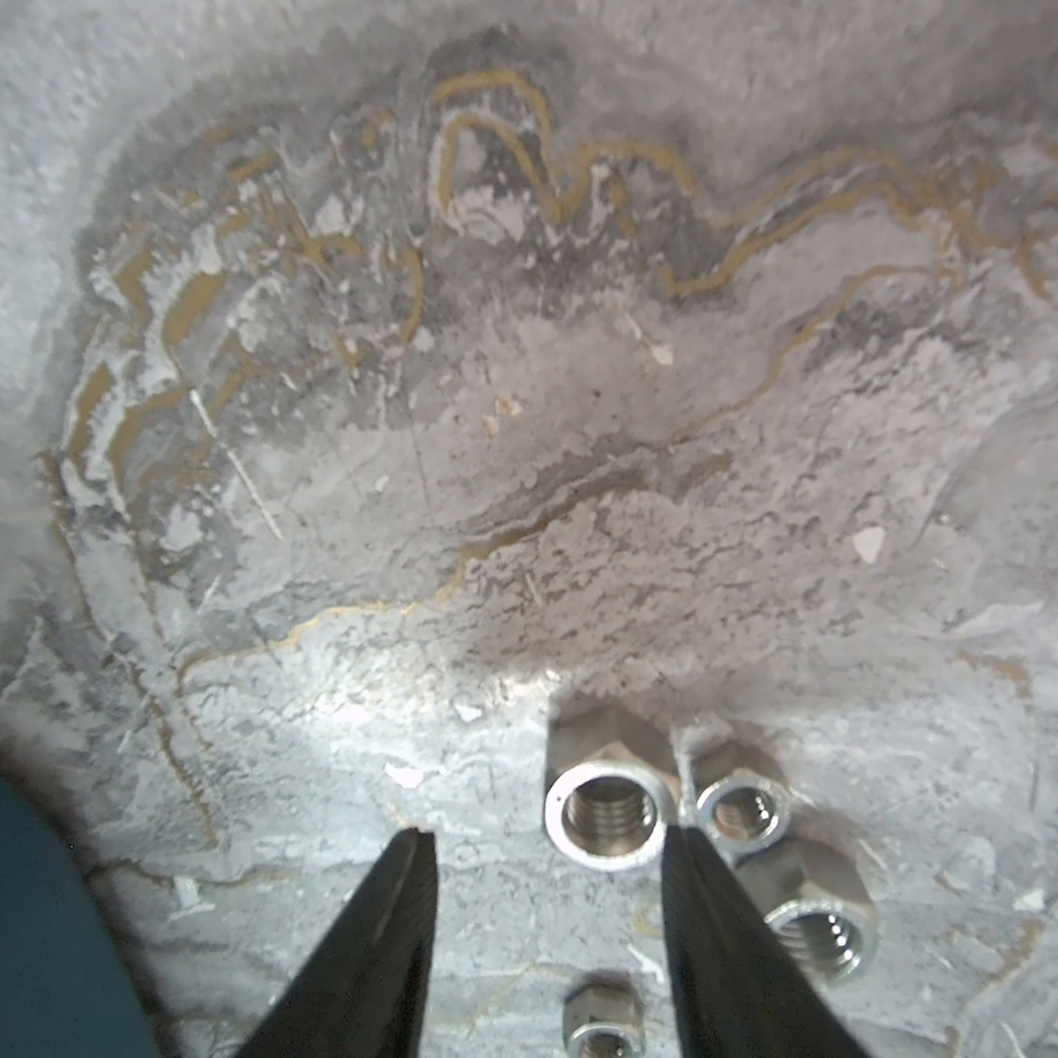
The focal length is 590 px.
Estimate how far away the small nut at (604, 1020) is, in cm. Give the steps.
Real size ≈ 1.7 cm
Edge pixels: (563, 1020), (640, 1020)
Apparent size = 640 − 563 = 77 px
Distance = focal length × real size ÷ apparent size = 590 × 1.7 ÷ 77 = 13.0 cm
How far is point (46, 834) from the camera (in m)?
0.12
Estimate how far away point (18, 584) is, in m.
0.11
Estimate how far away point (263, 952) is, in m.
0.13
